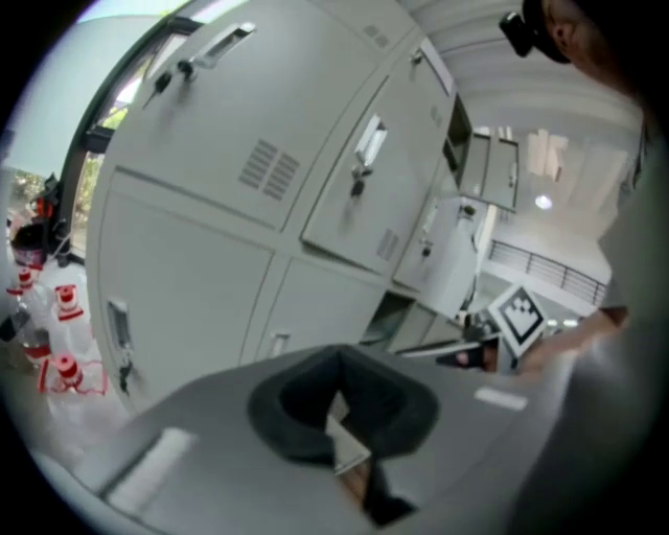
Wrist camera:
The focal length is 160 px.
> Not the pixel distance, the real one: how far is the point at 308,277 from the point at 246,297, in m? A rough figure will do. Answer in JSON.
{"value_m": 0.12}
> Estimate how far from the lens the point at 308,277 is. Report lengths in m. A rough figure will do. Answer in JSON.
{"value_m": 0.32}
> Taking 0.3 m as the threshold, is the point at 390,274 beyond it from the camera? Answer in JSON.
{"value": true}
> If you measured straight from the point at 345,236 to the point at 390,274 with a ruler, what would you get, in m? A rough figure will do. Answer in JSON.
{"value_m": 0.22}
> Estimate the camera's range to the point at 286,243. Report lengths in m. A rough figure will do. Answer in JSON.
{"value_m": 0.27}
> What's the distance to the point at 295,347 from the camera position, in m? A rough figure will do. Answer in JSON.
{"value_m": 0.35}
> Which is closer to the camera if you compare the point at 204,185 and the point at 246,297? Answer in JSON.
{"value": "point at 204,185"}
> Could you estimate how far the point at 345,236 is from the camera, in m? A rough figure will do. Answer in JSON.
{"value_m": 0.34}
